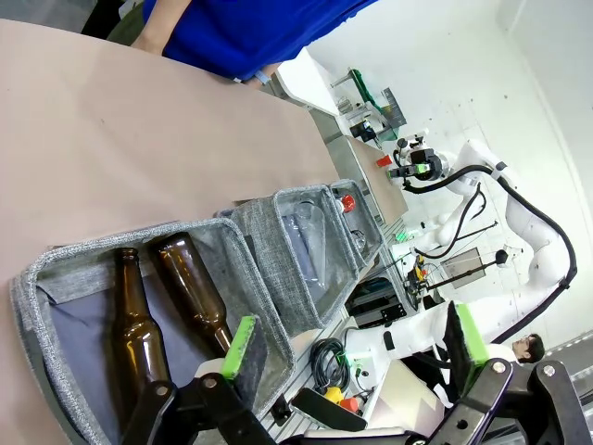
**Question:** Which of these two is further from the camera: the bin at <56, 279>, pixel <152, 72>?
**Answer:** Pixel <152, 72>.

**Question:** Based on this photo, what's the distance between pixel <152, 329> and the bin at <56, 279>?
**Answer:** 10.7 cm.

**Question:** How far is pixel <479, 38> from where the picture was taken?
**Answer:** 284.9 cm.

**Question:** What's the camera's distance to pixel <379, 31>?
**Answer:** 275.4 cm.

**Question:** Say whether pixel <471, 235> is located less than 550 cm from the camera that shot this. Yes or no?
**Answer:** Yes.

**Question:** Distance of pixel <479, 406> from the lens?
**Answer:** 7.4 cm.

